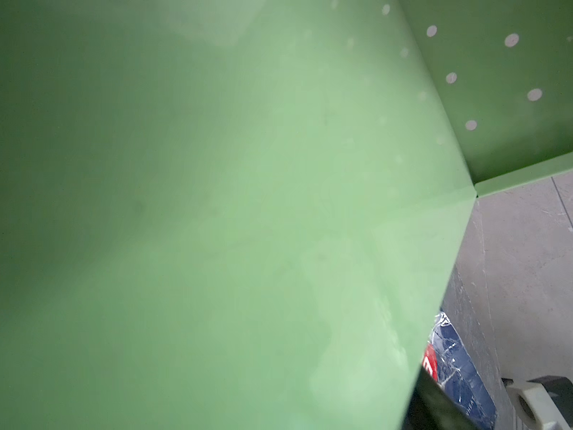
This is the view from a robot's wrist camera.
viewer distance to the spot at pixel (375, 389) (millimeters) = 54
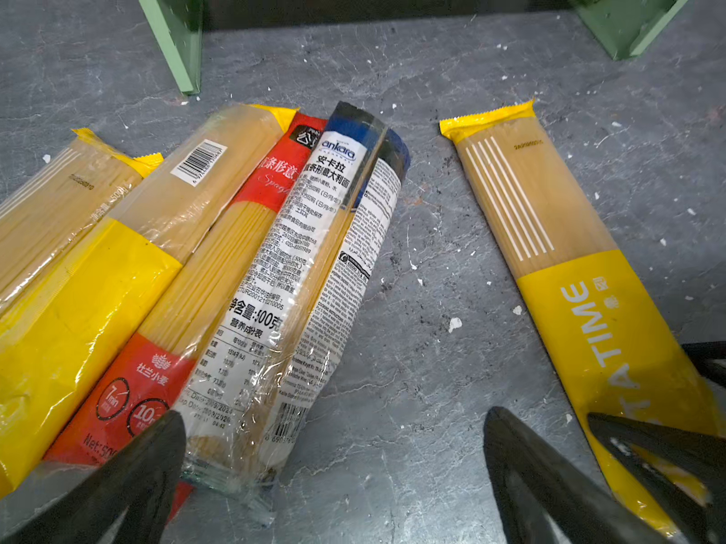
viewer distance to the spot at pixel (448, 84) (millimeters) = 337
